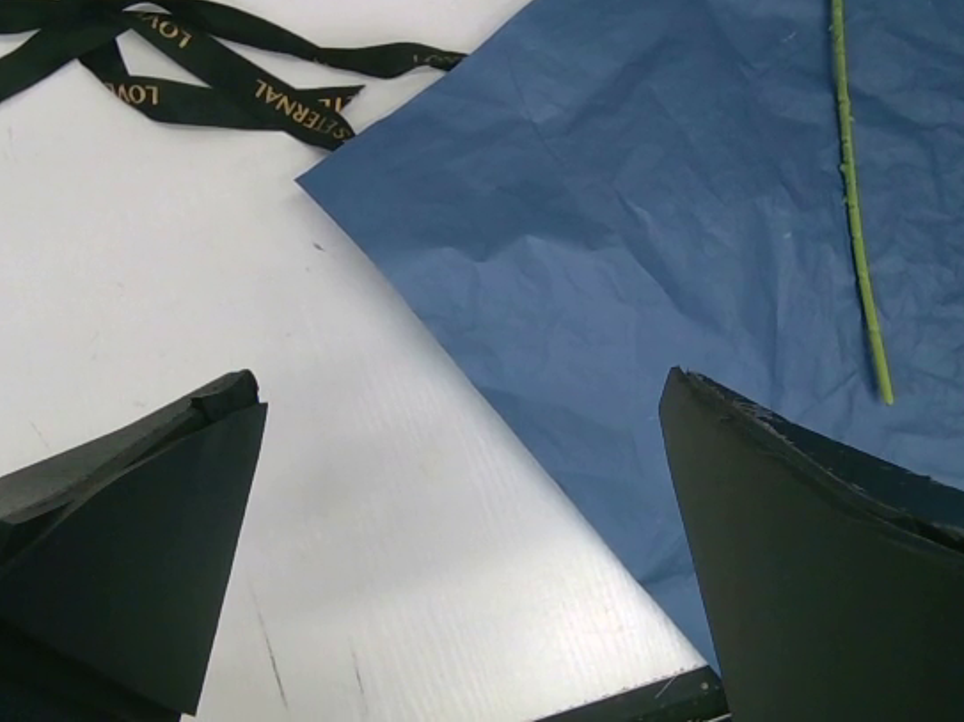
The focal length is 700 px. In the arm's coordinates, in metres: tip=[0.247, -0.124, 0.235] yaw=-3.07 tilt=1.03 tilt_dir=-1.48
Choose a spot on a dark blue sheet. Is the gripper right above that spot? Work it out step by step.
Dark blue sheet: at (604, 208)
Going straight down, the gripper lands at: (481, 398)
Gap right in the image ≈ 0.066 m
Gap up in the image ≈ 0.101 m
Image right, in the arm's axes = (cos(yaw), sin(yaw)) = (cos(-3.07), sin(-3.07)) = (-0.997, -0.072)
Image up, in the arm's axes = (-sin(yaw), cos(yaw)) = (0.072, -0.997)
Move = gap right × image right + gap up × image up = 0.066 × (-0.997, -0.072) + 0.101 × (0.072, -0.997) = (-0.059, -0.105) m
Target = tip + move = (0.247, -0.124) + (-0.059, -0.105) = (0.188, -0.229) m
Length of the move = √((-0.059)² + (-0.105)²) = 0.120 m
Lined up (within 0.02 m)? 0.120 ≥ 0.02, so no
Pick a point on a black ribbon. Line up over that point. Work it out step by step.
Black ribbon: at (80, 22)
Going straight down, the gripper lands at: (481, 398)
Gap right in the image ≈ -0.229 m
Gap up in the image ≈ 0.213 m
Image right, in the arm's axes = (cos(yaw), sin(yaw)) = (cos(-3.07), sin(-3.07)) = (-0.997, -0.072)
Image up, in the arm's axes = (-sin(yaw), cos(yaw)) = (0.072, -0.997)
Move = gap right × image right + gap up × image up = -0.229 × (-0.997, -0.072) + 0.213 × (0.072, -0.997) = (0.244, -0.196) m
Target = tip + move = (0.247, -0.124) + (0.244, -0.196) = (0.491, -0.320) m
Length of the move = √(0.244² + (-0.196)²) = 0.313 m
Lined up before the move (within 0.02 m)? 0.313 ≥ 0.02, so no
